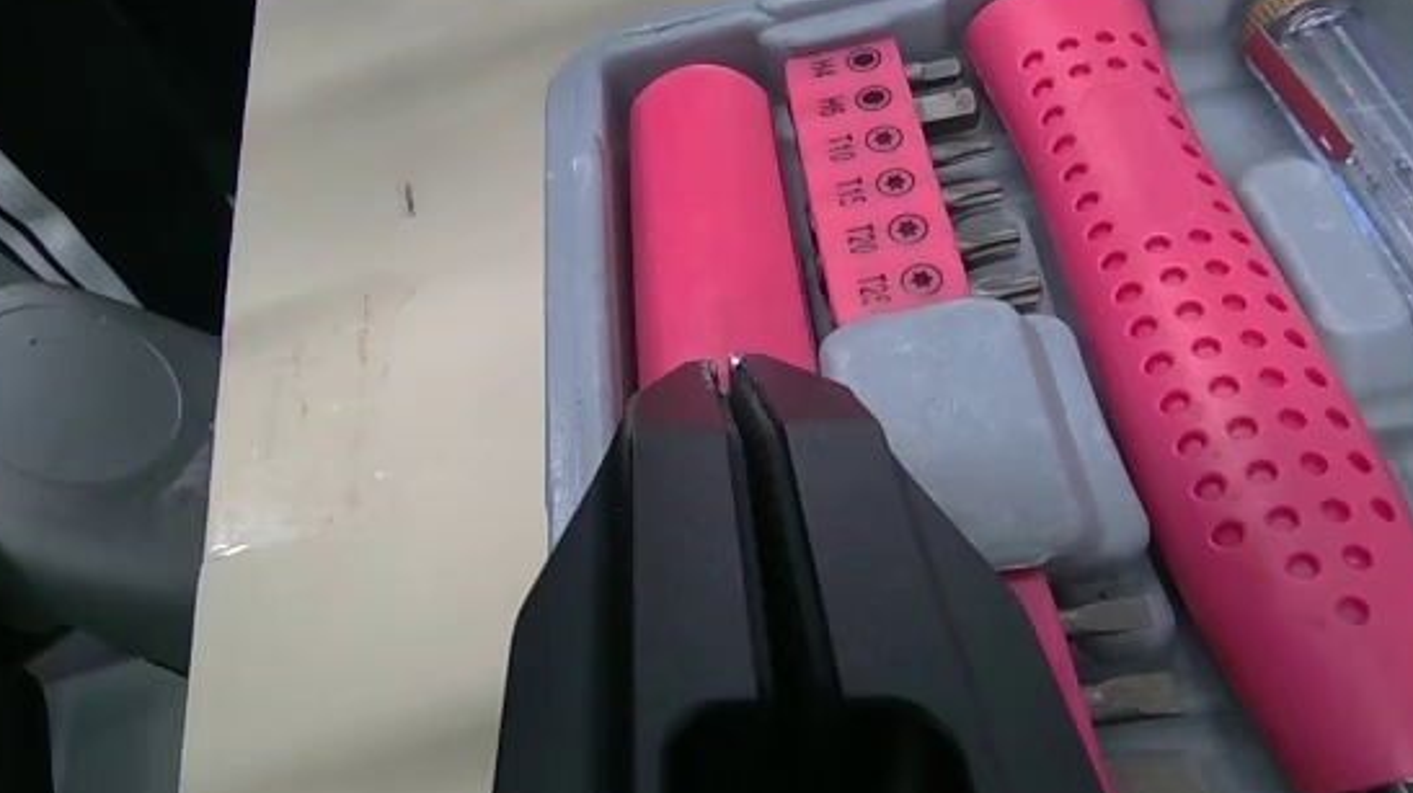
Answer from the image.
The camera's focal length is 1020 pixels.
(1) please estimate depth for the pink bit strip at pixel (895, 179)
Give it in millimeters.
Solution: 130 mm
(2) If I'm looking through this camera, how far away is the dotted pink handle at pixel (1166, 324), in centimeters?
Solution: 10.5 cm
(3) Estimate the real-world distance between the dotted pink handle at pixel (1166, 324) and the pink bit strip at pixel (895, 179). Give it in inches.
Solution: 1.5 in
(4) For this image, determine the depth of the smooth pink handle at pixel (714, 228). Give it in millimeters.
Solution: 129 mm
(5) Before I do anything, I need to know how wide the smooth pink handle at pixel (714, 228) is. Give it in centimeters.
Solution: 2.1 cm
